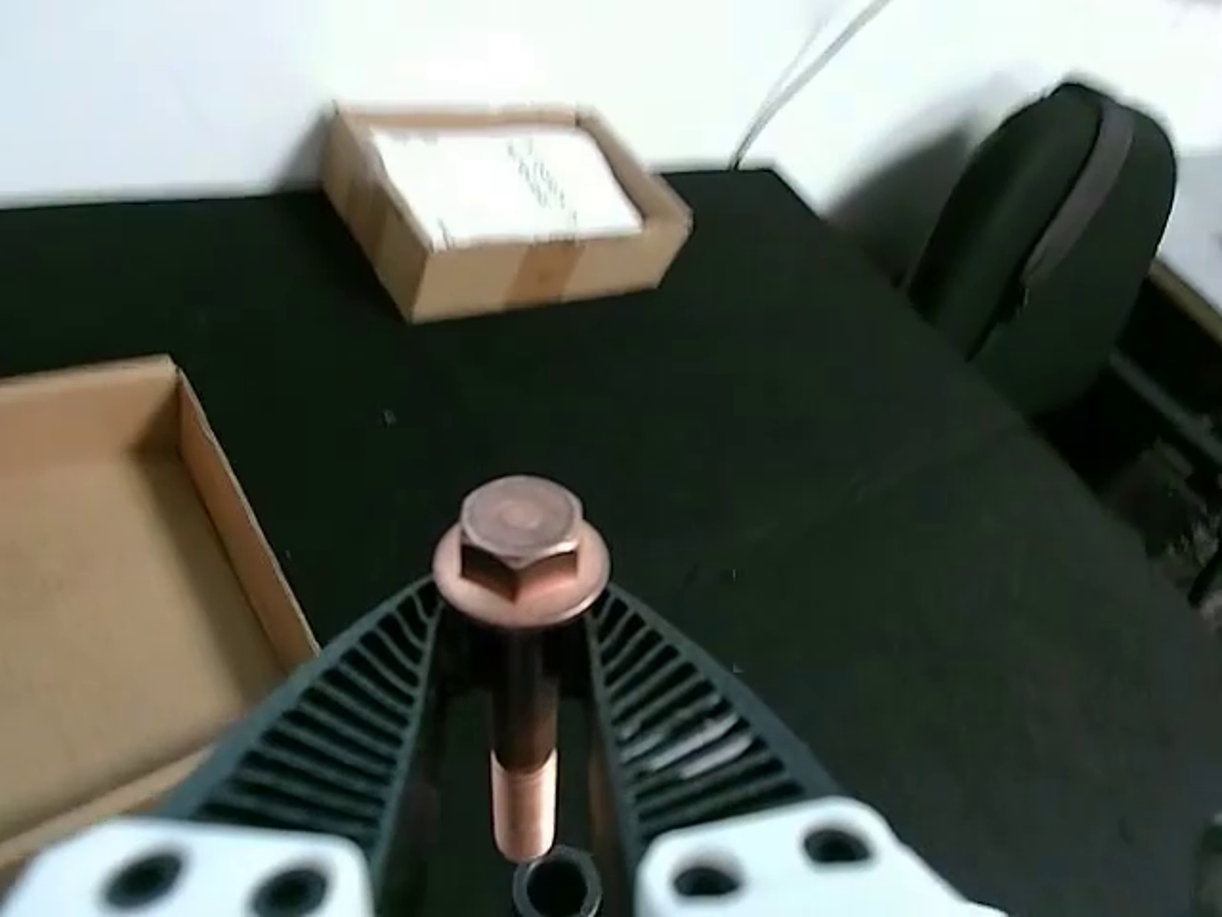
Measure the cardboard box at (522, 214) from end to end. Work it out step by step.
Real size ≈ 19.6 cm
Edges: (338, 213), (689, 216)
Size in pixels = sqrt((689 - 338)^2 + (216 - 213)^2) = 351 px
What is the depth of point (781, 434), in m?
0.495
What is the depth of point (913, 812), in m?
0.372
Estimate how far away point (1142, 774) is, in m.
0.444
